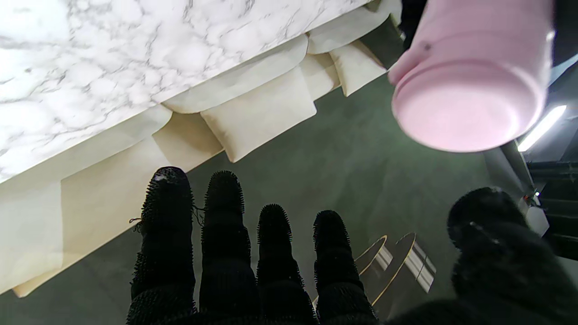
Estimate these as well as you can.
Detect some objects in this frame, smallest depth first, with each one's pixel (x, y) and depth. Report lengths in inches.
- beige cushion: [31, 244]; 16.4 in
- beige cushion: [99, 200]; 19.0 in
- beige cushion: [186, 141]; 23.0 in
- beige cushion: [244, 78]; 25.1 in
- beige cushion: [243, 123]; 25.7 in
- beige cushion: [319, 72]; 29.5 in
- beige cushion: [339, 32]; 29.7 in
- beige cushion: [356, 66]; 31.3 in

